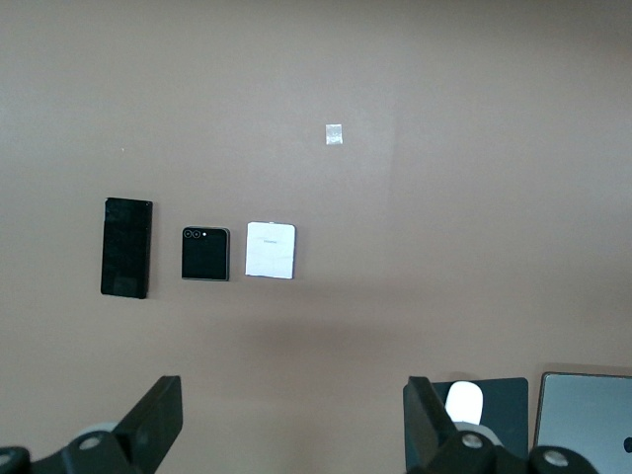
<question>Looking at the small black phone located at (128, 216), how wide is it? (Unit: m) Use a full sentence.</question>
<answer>The width across the small black phone located at (128, 216) works out to 0.08 m.</answer>
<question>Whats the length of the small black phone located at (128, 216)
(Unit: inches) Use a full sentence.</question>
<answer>The span of the small black phone located at (128, 216) along its longest direction is 6 in.</answer>
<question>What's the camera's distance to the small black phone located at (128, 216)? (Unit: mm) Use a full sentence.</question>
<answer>The distance between the lens and the small black phone located at (128, 216) is 594 mm.</answer>
